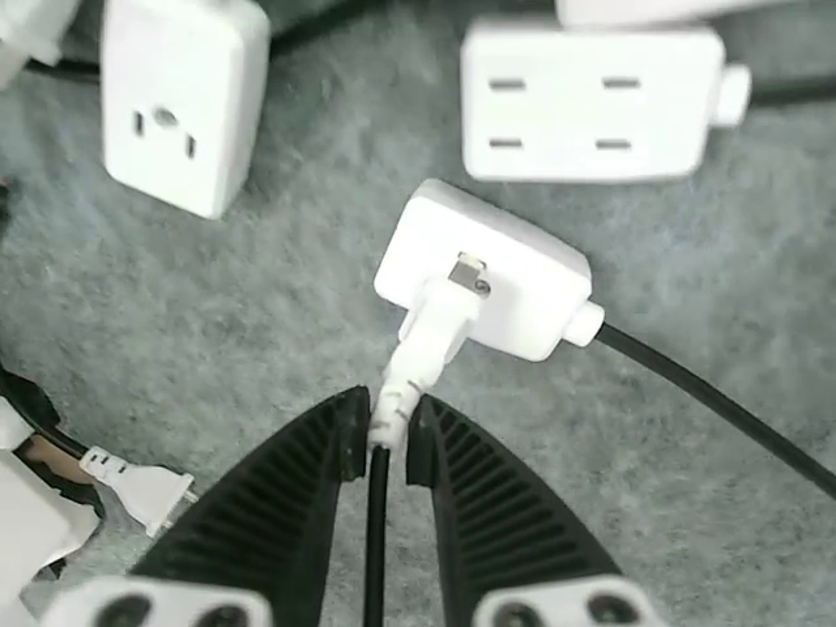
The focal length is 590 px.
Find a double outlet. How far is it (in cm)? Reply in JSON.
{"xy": [594, 98], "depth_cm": 13.1}
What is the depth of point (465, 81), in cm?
13.4
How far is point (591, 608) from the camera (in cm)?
7.7
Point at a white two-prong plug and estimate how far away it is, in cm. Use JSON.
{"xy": [425, 346], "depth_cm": 13.3}
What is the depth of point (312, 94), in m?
0.153
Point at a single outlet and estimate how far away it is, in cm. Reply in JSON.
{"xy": [182, 103], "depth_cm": 13.5}
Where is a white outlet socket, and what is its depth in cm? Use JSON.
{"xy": [490, 280], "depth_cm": 15.3}
